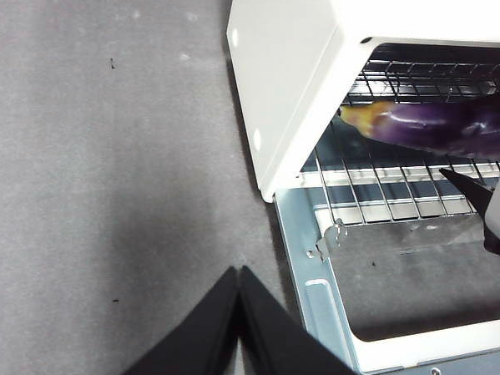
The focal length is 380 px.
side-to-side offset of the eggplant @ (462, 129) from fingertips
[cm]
For the eggplant @ (462, 129): 15.4 centimetres right.
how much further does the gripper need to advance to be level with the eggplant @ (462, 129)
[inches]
6.2 inches in the pointing direction.
